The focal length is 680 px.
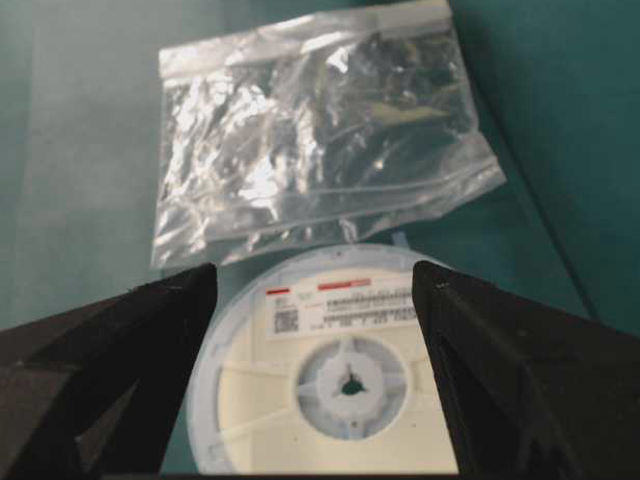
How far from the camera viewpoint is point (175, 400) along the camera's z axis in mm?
129

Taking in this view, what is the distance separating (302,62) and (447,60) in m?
0.105

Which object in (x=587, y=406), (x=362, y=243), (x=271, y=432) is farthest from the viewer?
(x=362, y=243)

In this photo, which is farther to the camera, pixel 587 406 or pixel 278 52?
pixel 278 52

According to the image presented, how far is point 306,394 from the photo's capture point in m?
0.362

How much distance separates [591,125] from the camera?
443mm

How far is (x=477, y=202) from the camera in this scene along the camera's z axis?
421 mm

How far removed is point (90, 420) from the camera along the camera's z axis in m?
0.095

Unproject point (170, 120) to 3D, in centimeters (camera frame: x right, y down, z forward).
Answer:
(-11.0, -8.8, 50.0)

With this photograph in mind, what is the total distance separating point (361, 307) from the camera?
38.8 centimetres

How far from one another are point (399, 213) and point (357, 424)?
0.138 meters

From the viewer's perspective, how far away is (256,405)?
14.29 inches

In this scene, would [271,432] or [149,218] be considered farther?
[149,218]

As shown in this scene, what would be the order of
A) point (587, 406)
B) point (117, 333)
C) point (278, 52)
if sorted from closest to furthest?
point (587, 406), point (117, 333), point (278, 52)

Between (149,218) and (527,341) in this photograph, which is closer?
(527,341)

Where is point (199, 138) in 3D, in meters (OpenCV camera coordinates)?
(-0.086, -0.072, 0.483)

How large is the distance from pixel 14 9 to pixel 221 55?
22.8 centimetres

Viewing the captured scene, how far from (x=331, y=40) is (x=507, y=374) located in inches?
17.68

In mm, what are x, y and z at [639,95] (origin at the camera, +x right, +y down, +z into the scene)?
(210, -95, 451)

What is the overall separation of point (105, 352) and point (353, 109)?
1.281 ft

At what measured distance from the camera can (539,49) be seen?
48.8 centimetres

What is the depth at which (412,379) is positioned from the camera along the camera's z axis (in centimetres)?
35.9

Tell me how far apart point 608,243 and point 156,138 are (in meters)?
0.311
